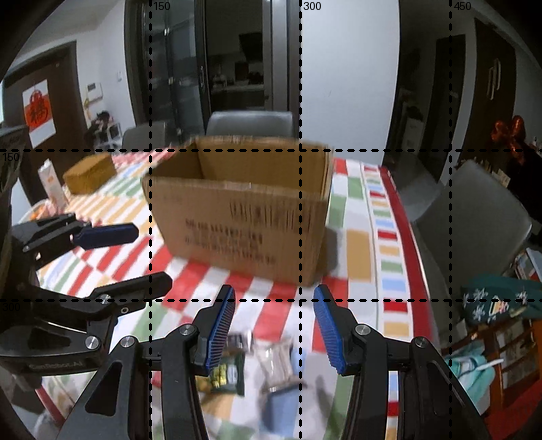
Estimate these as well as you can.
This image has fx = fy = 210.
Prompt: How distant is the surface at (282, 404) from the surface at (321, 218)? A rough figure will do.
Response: Roughly 20 centimeters.

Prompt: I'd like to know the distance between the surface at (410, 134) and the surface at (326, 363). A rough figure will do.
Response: I get 349 centimeters.

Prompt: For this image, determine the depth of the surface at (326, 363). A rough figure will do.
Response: About 19 centimeters from the camera.

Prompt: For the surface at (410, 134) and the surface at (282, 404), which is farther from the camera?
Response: I think the surface at (410, 134).

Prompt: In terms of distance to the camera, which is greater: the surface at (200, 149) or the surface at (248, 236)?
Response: The surface at (200, 149) is further.

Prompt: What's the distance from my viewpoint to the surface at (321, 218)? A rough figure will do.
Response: 19 centimeters, roughly.

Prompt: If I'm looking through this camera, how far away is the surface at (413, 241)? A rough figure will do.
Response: Depth: 33 centimeters.

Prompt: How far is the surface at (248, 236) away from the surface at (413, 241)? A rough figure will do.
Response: It's about 31 centimeters.

